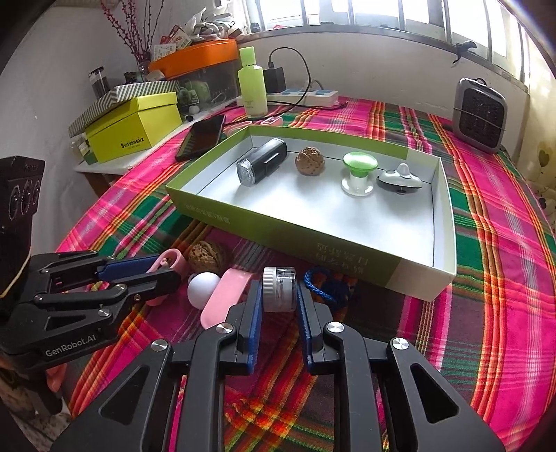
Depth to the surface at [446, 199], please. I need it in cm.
13.1 centimeters, roughly.

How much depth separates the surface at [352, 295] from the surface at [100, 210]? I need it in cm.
13.4 centimeters behind.

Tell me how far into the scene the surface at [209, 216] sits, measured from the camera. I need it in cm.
It's roughly 17.8 centimeters from the lens.

